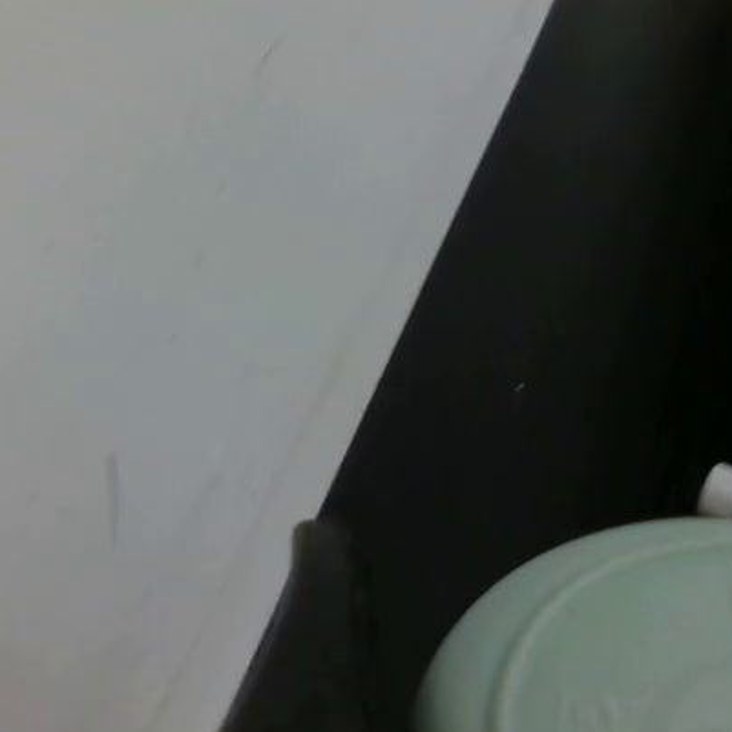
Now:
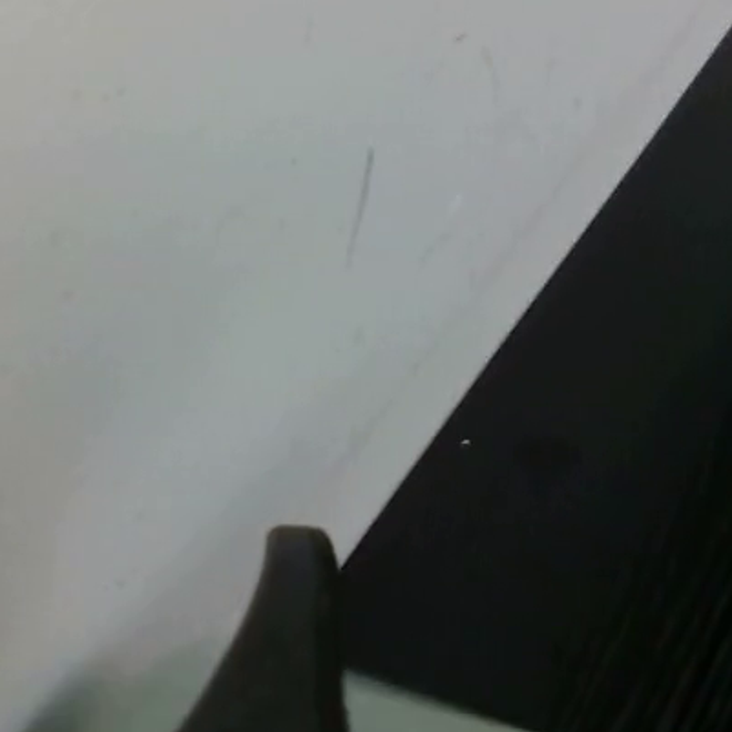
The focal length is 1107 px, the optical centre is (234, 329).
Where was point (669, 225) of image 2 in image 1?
[424, 408]
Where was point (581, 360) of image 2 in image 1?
[367, 552]
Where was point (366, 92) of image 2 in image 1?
[88, 420]
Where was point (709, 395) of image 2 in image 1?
[483, 562]
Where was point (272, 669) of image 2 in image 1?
on the gripper
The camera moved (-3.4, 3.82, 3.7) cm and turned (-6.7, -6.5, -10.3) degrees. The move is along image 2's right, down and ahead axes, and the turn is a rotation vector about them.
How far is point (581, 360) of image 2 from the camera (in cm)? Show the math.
In image 1: (367, 552)
Lens distortion: small
With the camera's turn undone = (367, 552) rotated by (6.7, 6.5, 10.3) degrees = (462, 455)
Disparity in x = 462 − 581 = -119 px
Pixels from centre = 462 − 234 = 228 px
Depth = (focal length × move right − pixels from centre × move ahead) / disparity = (1107 × (-3.4) − 228 × 3.7) / (-119) = (-3763.8 − 843.6) / (-119) = -4607.4 / (-119) = 38.7 cm
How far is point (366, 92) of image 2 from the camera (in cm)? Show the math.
In image 1: (88, 420)
Lens distortion: small
With the camera's turn undone = (88, 420) rotated by (6.7, 6.5, 10.3) degrees = (212, 275)
Disparity in y = 275 − 92 = 183 px
Pixels from centre = 275 − 329 = -54 px
Depth = (focal length × move down − pixels from centre × move ahead) / disparity = (1107 × 3.82 − (-54) × 3.7) / 183 = (4228.74 − (-199.8)) / 183 = 4428.54 / 183 = 24.2 cm
